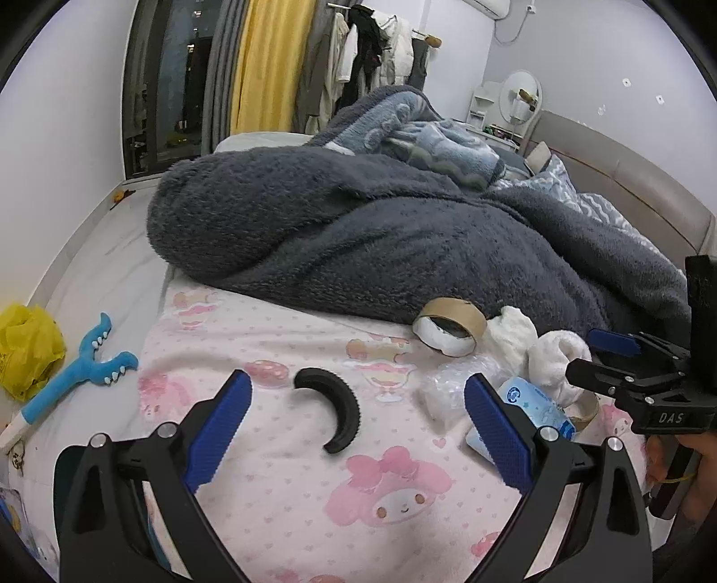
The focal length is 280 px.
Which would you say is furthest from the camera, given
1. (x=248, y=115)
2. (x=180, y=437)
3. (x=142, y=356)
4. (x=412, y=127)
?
(x=248, y=115)

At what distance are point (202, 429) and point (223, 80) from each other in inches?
73.83

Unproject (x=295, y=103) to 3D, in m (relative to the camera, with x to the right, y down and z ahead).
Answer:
(-0.403, -1.266, 1.444)

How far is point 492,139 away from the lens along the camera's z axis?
5.433 ft

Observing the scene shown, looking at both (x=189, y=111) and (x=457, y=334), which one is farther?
(x=189, y=111)

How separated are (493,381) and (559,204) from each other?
0.946 ft

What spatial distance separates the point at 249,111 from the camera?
1.347 metres

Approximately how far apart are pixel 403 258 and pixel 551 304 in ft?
0.512

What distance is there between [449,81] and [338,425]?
2.607 m

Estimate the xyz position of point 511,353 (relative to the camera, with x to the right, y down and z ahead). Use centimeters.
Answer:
(12.0, 4.3, 18.6)

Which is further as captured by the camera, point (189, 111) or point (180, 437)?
point (189, 111)

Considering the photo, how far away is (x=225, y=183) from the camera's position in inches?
7.22

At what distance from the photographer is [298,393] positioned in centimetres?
16.2

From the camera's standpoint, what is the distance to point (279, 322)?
0.199m

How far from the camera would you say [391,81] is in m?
1.441

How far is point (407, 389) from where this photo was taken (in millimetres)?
183

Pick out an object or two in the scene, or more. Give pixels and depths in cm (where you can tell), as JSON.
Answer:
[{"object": "bed", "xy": [278, 502], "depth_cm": 10.7}, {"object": "black curved strip", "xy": [349, 411], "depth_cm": 14.4}, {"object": "cardboard tape core", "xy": [451, 328]}]

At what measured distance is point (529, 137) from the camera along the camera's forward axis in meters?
1.444
